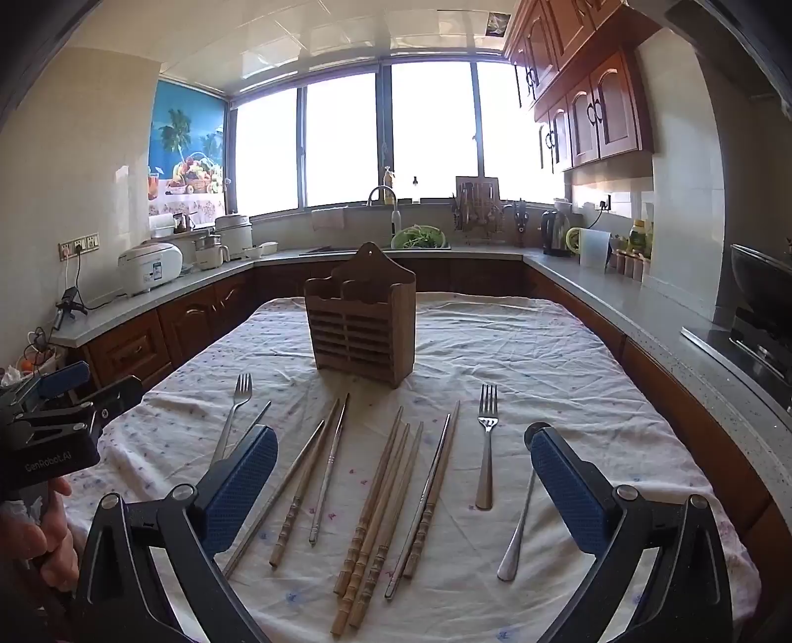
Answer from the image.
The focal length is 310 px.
### Because of the rice cooker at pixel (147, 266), which side of the frame is the safe lane, left or right?
right

### Would shoving the rice cooker leftward bring it closer to the middle of the picture?
no

